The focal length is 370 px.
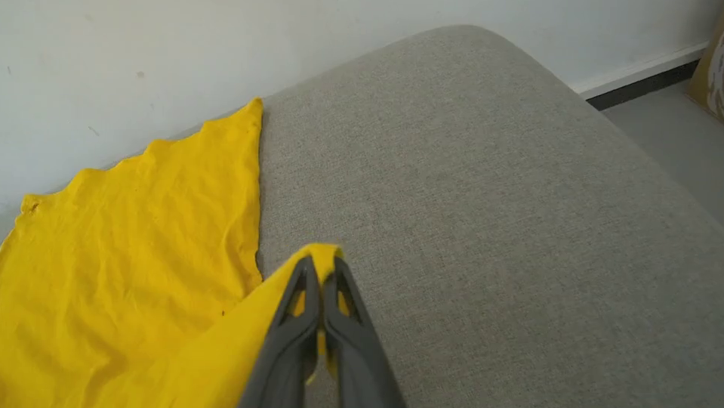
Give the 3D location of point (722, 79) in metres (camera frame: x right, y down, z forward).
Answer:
(0.599, -0.207, 0.659)

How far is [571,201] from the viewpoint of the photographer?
271 millimetres

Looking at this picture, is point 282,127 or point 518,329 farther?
point 282,127

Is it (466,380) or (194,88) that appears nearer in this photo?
(466,380)

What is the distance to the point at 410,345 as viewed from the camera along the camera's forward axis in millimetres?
230

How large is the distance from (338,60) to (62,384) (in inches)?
20.44

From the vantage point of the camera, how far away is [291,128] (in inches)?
15.43

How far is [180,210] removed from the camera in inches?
13.36

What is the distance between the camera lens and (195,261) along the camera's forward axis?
0.293 m

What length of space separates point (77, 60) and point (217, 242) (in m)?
0.391

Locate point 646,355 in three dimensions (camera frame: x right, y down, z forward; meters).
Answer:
(0.154, 0.082, 0.209)

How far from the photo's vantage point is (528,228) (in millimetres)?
261

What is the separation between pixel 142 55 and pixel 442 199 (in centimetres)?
46.5

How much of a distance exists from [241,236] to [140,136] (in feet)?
1.339

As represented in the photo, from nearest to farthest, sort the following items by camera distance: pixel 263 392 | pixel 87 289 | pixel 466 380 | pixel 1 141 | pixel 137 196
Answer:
pixel 263 392 < pixel 466 380 < pixel 87 289 < pixel 137 196 < pixel 1 141

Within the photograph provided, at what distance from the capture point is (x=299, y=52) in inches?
21.67

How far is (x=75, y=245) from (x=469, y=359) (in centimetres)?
37.8

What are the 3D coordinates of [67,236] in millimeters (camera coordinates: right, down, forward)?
(-314, 34, 360)

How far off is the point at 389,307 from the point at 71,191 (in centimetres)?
42.6

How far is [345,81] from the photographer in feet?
1.424

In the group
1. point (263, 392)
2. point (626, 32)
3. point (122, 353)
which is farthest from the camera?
point (626, 32)

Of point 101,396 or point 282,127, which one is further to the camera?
point 282,127

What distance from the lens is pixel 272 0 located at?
1.607ft
